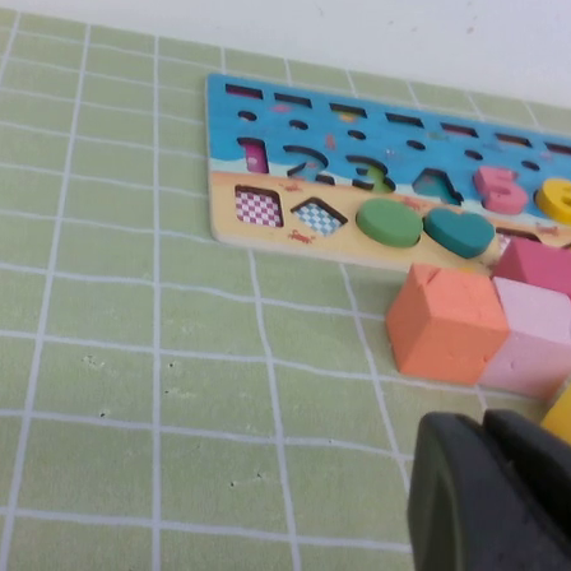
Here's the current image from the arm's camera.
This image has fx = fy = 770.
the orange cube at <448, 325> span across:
51 mm
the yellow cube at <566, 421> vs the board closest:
The yellow cube
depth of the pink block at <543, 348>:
319 mm
